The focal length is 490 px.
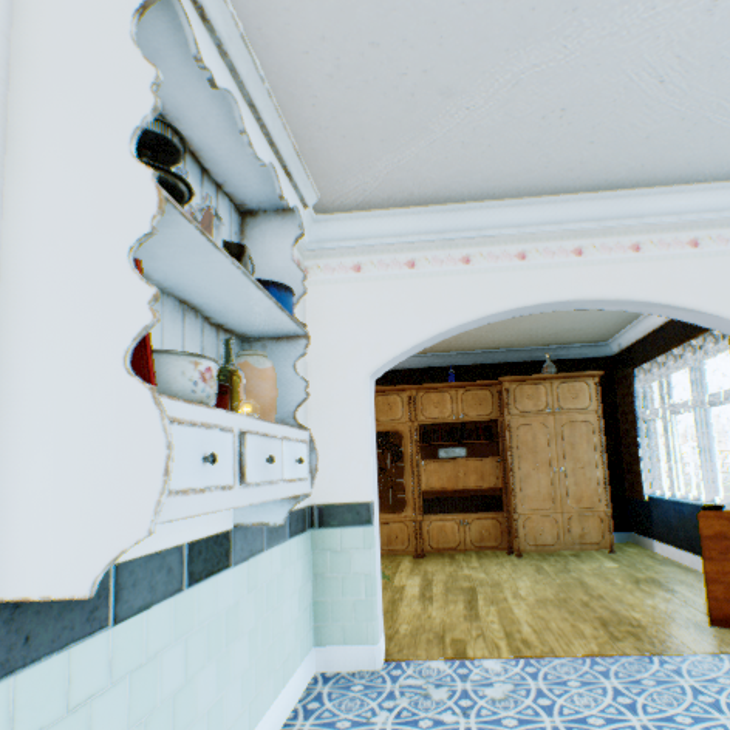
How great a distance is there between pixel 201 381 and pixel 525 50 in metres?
2.11

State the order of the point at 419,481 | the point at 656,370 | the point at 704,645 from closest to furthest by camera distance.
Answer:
the point at 704,645 < the point at 656,370 < the point at 419,481

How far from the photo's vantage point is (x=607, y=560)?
19.8ft

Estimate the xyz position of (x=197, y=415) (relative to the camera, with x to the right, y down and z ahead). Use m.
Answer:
(-0.41, 0.13, 1.27)

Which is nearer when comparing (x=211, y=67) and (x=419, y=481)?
(x=211, y=67)

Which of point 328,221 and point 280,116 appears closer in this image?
point 280,116

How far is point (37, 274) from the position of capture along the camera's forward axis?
119cm

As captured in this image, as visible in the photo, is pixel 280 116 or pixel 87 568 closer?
pixel 87 568

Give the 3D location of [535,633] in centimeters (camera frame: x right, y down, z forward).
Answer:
(135, 212, 362)

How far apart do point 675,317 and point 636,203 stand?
888 millimetres

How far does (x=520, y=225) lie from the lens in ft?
11.8

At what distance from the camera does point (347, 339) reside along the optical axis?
12.1 feet

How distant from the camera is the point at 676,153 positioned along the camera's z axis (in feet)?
9.99

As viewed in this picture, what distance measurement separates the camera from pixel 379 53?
2.36 metres

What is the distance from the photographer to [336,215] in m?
3.75

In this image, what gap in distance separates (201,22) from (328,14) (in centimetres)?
87

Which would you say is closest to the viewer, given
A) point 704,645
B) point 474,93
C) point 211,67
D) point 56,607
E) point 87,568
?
point 87,568

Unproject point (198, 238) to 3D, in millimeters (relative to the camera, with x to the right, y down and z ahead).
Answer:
(-436, -329, 1404)

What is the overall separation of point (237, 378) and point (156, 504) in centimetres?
105

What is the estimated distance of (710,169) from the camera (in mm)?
3200

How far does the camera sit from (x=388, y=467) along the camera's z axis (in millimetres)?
7418

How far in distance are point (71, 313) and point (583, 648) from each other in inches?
146

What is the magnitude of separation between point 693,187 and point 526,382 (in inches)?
158
